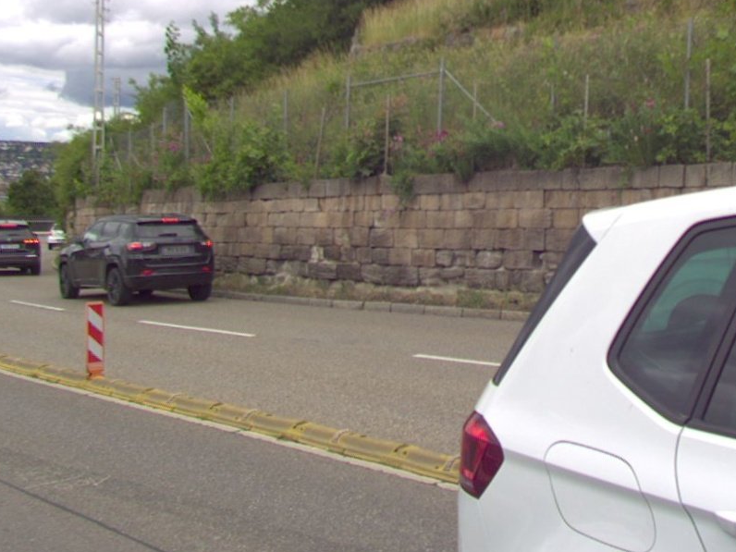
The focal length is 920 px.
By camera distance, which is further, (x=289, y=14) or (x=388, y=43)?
(x=289, y=14)

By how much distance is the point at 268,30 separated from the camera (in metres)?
33.1

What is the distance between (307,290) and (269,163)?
9.88ft

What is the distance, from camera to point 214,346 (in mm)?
11685

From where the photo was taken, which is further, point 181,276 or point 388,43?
point 388,43

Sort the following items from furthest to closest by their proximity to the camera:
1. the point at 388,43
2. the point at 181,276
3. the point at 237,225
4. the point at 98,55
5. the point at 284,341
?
the point at 98,55
the point at 388,43
the point at 237,225
the point at 181,276
the point at 284,341

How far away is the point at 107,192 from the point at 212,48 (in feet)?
29.0

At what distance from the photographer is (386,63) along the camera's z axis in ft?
73.7

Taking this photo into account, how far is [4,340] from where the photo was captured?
41.5 feet

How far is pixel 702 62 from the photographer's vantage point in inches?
482

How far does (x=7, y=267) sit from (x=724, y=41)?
2214 centimetres

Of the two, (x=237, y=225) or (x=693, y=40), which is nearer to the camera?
(x=693, y=40)

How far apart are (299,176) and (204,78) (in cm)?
1762

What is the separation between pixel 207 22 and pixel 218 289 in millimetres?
23389

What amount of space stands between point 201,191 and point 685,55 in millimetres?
11608

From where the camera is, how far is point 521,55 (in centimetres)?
1684

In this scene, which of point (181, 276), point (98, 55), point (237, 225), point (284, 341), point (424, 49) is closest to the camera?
point (284, 341)

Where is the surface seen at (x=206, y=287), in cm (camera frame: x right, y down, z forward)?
(-277, 16, 1686)

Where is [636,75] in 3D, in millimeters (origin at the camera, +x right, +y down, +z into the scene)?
(4377, -3173, 14439)

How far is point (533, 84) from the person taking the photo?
52.2 ft

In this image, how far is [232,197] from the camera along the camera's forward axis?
19339mm

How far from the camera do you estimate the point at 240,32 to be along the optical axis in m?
33.5

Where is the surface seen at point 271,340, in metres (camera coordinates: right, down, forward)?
(-1.17, 0.77, 11.99)
